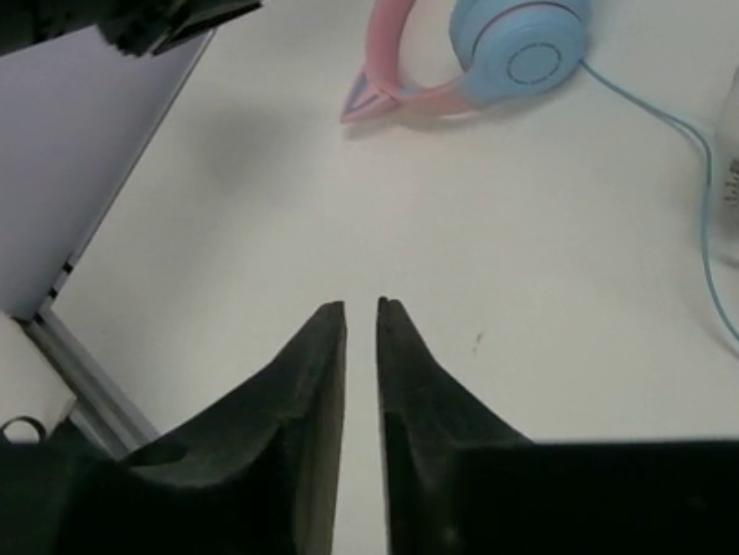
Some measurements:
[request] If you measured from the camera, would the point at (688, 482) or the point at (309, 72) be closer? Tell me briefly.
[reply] It looks like the point at (688, 482) is nearer.
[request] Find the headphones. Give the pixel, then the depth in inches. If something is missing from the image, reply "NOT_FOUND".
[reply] (502, 17), 16.0 inches
